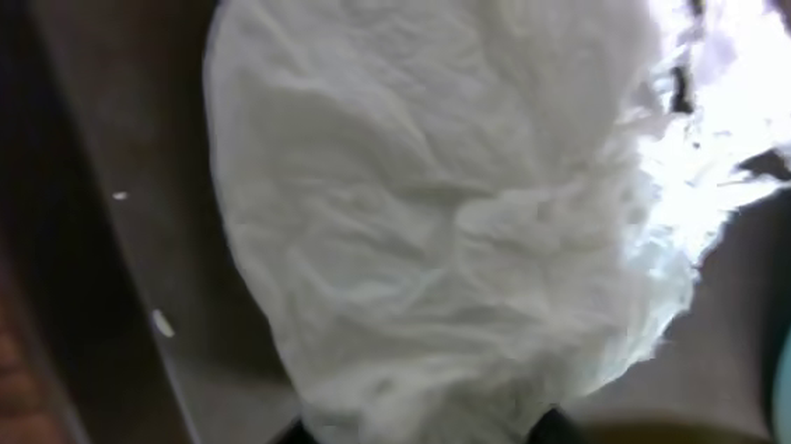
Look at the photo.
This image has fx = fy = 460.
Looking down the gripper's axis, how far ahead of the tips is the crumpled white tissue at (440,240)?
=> Estimated 6 millimetres.
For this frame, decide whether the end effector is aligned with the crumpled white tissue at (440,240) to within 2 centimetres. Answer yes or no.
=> No
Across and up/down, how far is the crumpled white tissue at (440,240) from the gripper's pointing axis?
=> Shift 3 millimetres to the right and 37 millimetres up.
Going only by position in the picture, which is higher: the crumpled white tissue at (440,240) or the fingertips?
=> The crumpled white tissue at (440,240) is higher in the picture.
